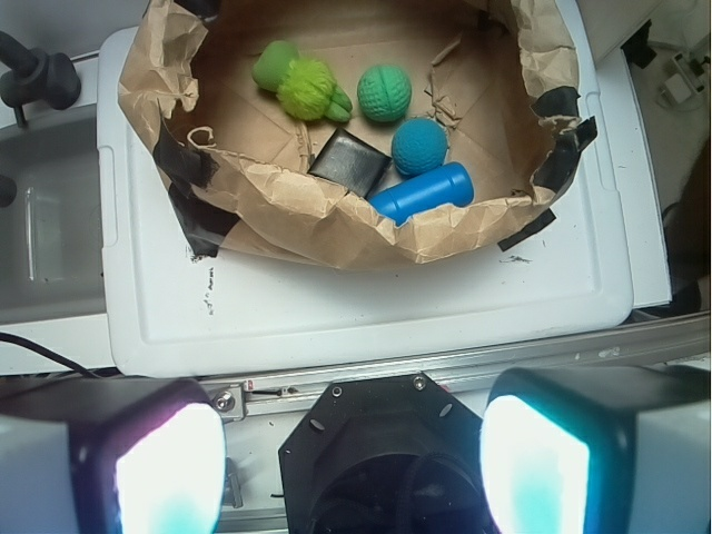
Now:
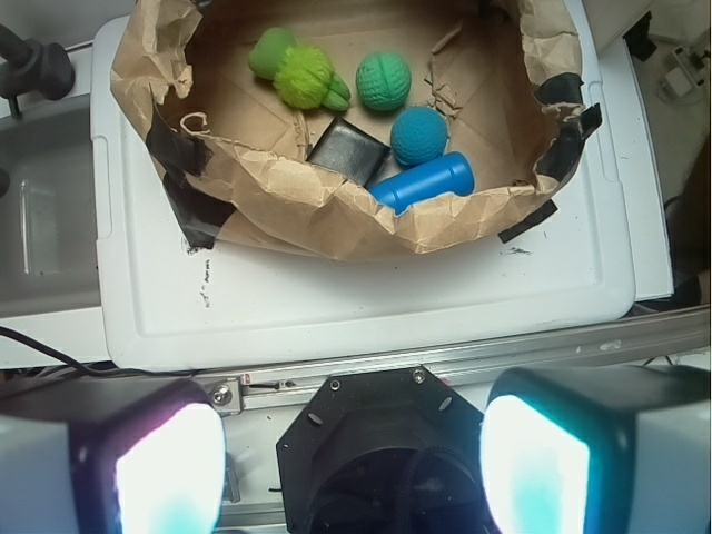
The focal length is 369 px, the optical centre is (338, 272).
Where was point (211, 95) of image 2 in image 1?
[216, 105]
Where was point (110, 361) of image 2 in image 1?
[115, 367]
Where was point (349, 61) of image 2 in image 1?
[351, 73]
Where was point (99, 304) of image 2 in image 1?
[104, 310]
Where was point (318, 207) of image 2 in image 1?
[321, 218]
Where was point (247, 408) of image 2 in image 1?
[250, 414]
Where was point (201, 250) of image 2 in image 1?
[205, 258]
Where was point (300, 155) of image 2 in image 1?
[303, 165]
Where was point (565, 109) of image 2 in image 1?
[561, 122]
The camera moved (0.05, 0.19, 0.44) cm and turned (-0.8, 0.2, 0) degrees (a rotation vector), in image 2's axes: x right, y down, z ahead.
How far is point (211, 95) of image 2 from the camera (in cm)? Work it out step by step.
In image 1: (216, 105)
Lens distortion: small
Without the rotation = (216, 105) rotated by (0.8, -0.2, 0) degrees = (214, 99)
Disparity in y = 99 - 95 = 4 px, too small to triangulate
Depth ≈ 28.5 cm
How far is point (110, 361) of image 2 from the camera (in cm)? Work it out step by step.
In image 1: (115, 367)
Lens distortion: too large to triangulate
Depth ≈ 29.1 cm
